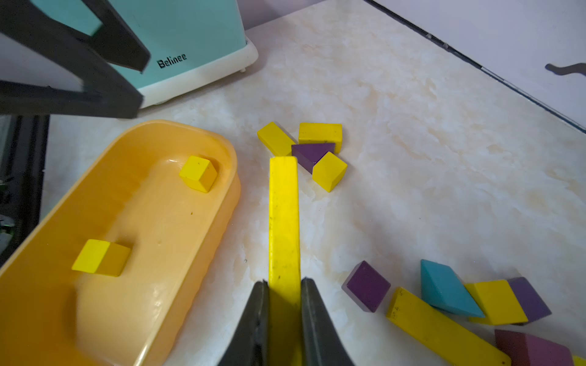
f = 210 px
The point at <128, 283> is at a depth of 22.6 cm.
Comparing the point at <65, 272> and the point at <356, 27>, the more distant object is the point at <356, 27>.
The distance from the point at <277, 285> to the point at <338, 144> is 21.5 cm.
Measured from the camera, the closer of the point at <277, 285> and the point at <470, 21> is the point at <277, 285>.
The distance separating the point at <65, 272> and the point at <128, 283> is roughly 6.5 cm.
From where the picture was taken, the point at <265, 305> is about 8.2 cm away.
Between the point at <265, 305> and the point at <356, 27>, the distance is 51.8 cm.
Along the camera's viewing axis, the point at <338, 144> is 27.3 cm out.
